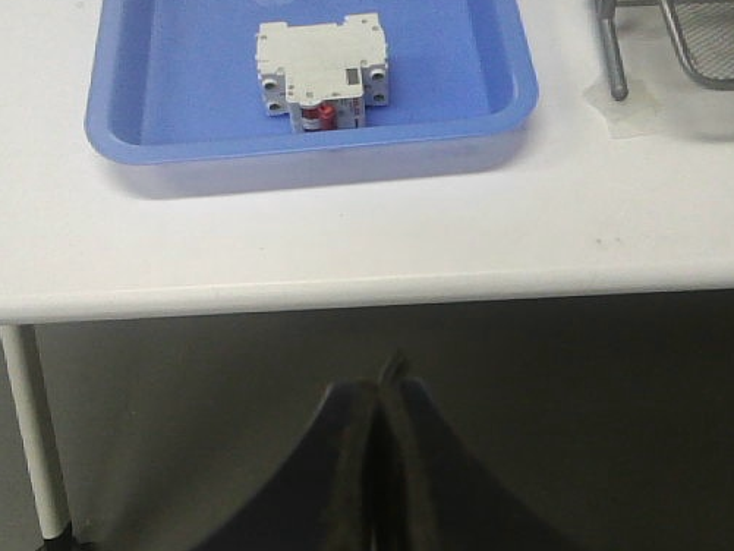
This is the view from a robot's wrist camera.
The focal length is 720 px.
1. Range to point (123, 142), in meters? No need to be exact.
0.40 meters.
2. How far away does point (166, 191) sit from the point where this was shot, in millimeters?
About 422 millimeters.
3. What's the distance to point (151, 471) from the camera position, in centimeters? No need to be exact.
Depth: 115 centimeters.
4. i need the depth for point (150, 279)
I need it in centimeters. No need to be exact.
Its depth is about 40 centimeters.
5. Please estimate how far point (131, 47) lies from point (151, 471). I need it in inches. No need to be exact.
34 inches or so.
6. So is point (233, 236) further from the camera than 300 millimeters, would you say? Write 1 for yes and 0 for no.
1
